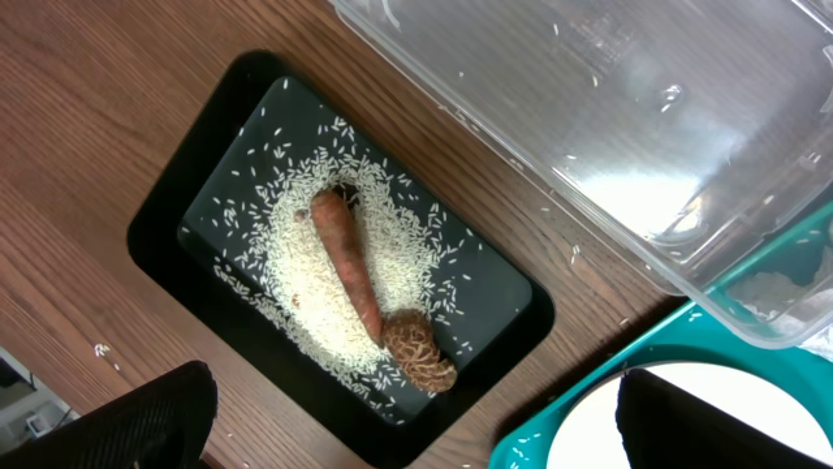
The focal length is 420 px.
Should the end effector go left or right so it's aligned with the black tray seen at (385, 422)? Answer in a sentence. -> The black tray seen at (385, 422) is positioned to the gripper's left.
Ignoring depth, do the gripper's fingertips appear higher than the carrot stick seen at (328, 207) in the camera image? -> No.
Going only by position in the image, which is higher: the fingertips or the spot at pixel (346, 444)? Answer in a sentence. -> In the image, the fingertips appear higher than the spot at pixel (346, 444).
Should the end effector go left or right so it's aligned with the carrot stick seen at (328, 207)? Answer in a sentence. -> The carrot stick seen at (328, 207) is positioned to the gripper's left.
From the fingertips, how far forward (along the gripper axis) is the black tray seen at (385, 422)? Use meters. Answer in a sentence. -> To be level with the black tray seen at (385, 422), the gripper must still advance 0.173 m.
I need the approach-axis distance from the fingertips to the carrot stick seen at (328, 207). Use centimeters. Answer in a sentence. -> In the pointing direction, the distance still to close between the jaws and the carrot stick seen at (328, 207) is 20.4 cm.
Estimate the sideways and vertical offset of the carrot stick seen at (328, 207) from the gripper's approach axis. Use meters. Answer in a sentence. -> The sideways and vertical offset from the gripper's axis to the carrot stick seen at (328, 207) is 0.062 m to the left and 0.040 m down.
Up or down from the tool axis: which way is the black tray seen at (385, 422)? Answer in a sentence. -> For pointing at the black tray seen at (385, 422), the required vertical shift in gripper coordinates is down.
